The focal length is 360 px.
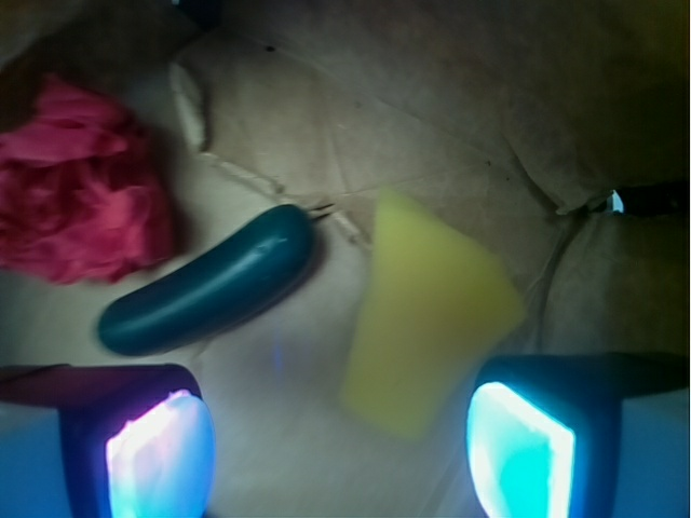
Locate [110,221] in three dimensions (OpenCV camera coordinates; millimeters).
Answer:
(-59, -11, 95)

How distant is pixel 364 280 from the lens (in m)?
0.122

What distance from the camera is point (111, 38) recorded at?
115 millimetres

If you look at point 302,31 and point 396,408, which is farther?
point 302,31

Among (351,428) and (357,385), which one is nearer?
(357,385)

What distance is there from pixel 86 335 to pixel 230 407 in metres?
0.057

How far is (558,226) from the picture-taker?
0.124 m

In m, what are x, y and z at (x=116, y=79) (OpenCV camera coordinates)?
(-0.078, -0.068, 0.125)

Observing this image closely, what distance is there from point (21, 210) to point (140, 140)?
3.8 centimetres

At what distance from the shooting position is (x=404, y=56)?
0.395ft

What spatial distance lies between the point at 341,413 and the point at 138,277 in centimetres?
8.4

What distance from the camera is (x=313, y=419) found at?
0.386 ft

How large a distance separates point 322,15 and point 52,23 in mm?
82

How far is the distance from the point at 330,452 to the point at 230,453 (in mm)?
34

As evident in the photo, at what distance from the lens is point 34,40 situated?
0.085 metres

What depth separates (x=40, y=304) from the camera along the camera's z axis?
0.121 metres

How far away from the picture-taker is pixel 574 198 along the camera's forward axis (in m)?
0.106

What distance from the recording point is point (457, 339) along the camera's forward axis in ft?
0.283

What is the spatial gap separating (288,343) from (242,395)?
0.076ft

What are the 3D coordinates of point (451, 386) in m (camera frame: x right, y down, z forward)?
(0.031, 0.031, 0.088)

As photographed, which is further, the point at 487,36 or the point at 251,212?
the point at 251,212
